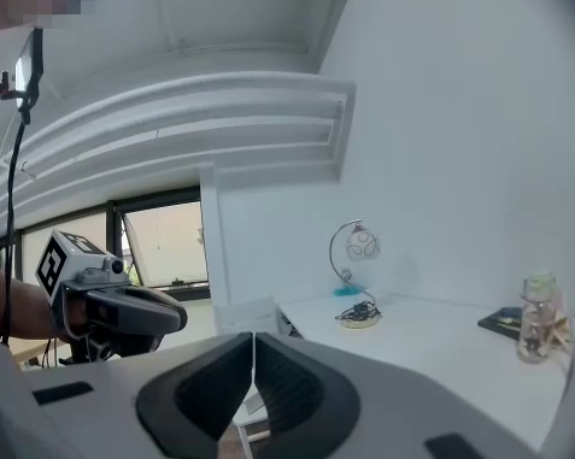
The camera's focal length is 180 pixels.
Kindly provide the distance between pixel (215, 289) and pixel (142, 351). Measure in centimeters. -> 92.2 centimeters
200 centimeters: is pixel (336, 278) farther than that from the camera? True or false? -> False
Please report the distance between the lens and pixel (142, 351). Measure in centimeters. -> 14.8 centimeters
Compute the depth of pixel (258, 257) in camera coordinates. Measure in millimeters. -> 1151 millimeters
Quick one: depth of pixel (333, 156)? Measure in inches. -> 56.1 inches
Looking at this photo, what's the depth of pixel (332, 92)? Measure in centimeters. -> 101.1 centimeters
